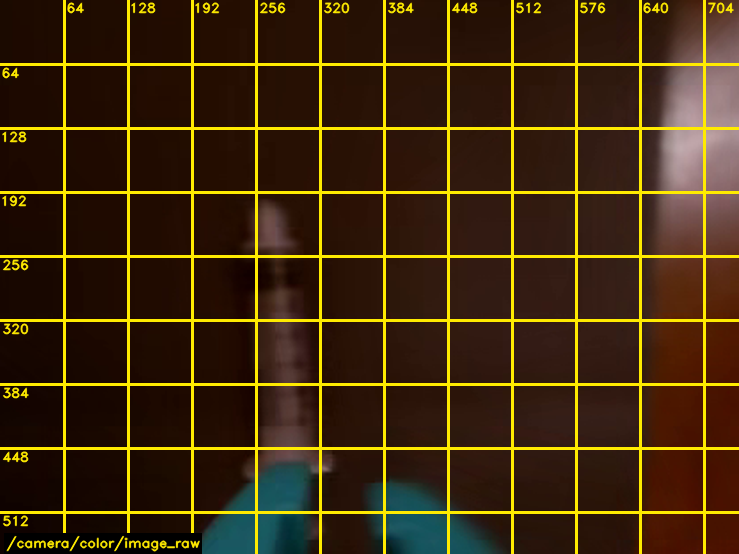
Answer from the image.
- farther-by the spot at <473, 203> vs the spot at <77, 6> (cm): 3
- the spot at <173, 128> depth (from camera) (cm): 15
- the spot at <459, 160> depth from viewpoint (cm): 17
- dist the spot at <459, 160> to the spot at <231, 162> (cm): 6
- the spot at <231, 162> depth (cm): 16
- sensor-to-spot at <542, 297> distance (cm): 18
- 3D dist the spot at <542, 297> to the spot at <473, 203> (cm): 4
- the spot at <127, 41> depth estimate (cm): 15
